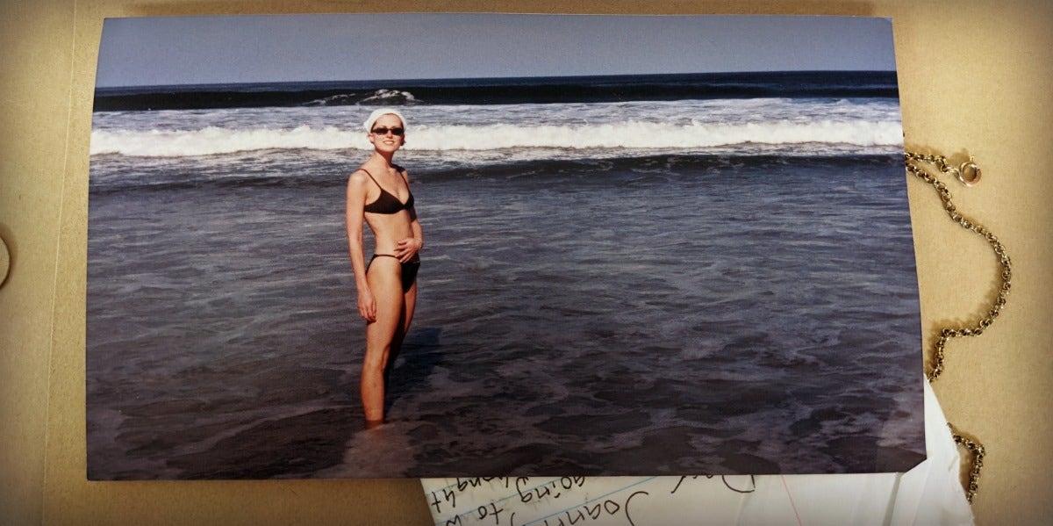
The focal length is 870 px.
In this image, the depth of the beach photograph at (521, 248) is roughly 0.159 m.
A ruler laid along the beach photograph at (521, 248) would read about 0.150 m.
